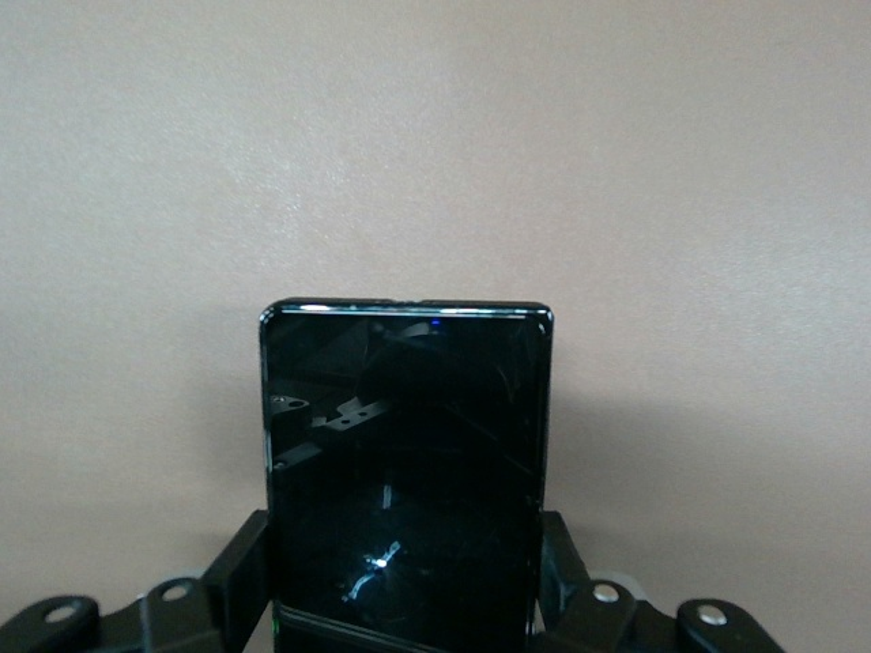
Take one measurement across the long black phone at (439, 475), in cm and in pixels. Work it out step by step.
True span ~ 6.9 cm
Edge pixels: (267, 475), (543, 475)
Span in the image = 543 - 267 = 276 px
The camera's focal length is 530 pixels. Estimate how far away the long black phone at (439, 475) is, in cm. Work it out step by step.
Depth = focal length * true span / span in the image = 530 * 6.9 / 276 = 13.2 cm
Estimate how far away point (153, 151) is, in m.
0.16
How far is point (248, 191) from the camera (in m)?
0.17
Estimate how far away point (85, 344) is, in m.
0.17
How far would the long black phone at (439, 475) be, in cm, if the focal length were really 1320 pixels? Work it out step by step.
Depth = focal length * true span / span in the image = 1320 * 6.9 / 276 = 33.0 cm
